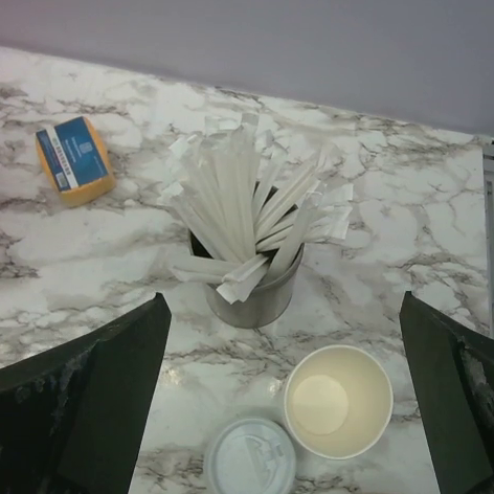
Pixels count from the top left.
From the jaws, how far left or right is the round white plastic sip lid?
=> left by 0.046 m
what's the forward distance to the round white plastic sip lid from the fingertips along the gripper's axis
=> 0.030 m
